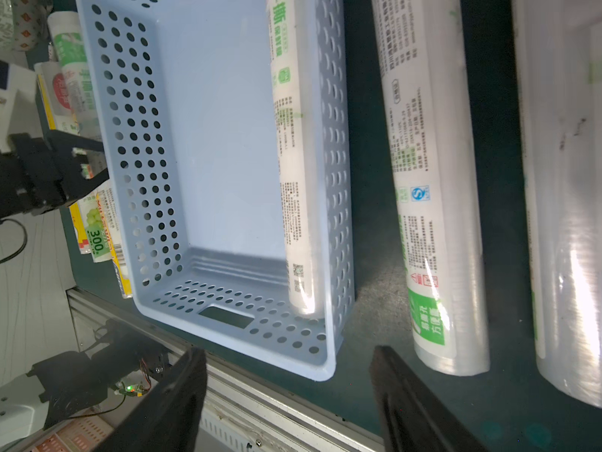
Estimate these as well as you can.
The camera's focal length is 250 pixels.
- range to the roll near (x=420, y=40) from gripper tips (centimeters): 18
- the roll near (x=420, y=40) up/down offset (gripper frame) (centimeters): 11 up
